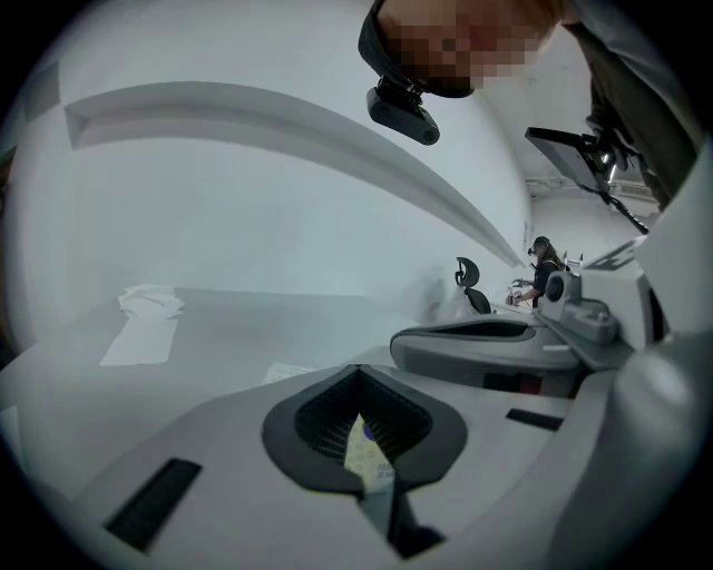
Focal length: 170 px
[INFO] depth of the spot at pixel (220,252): 53 centimeters.
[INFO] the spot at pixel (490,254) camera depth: 173 centimeters.
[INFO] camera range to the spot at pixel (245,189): 53 centimeters.
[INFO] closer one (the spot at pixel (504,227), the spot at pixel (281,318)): The spot at pixel (281,318).
